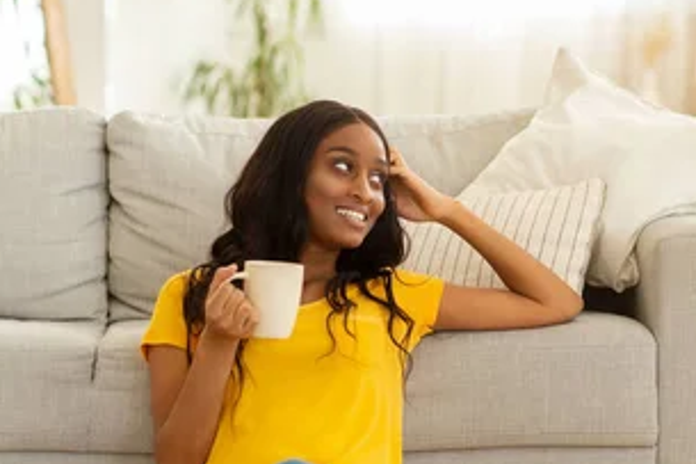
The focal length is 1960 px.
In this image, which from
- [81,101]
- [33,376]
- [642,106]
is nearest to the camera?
[33,376]

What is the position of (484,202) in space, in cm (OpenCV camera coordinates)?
(23, -5, 326)

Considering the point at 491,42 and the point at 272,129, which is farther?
the point at 491,42

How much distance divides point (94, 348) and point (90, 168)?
1.87ft

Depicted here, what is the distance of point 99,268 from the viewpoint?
3418 mm

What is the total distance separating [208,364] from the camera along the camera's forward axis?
2.59 meters

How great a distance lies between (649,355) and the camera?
2948 mm

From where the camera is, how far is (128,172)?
3.44 m

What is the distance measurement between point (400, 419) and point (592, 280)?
1.85 feet

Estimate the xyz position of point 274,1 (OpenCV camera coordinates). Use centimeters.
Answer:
(-28, -87, 743)

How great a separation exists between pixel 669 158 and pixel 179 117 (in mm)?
905

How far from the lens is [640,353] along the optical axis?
2.94m

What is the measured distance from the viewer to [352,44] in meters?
7.50

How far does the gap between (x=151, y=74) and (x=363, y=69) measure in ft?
2.81

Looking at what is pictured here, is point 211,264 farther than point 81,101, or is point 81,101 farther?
point 81,101

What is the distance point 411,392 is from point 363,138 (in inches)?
16.8

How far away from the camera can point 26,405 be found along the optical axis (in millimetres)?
2919

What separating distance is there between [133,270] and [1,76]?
2833 millimetres

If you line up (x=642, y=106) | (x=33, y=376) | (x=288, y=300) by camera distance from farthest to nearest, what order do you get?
(x=642, y=106)
(x=33, y=376)
(x=288, y=300)

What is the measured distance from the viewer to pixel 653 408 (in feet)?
9.65

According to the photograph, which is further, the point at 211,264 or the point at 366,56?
the point at 366,56

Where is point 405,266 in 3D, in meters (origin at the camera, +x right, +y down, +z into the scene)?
(0.09, 0.06, 3.15)

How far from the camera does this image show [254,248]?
2.73 metres
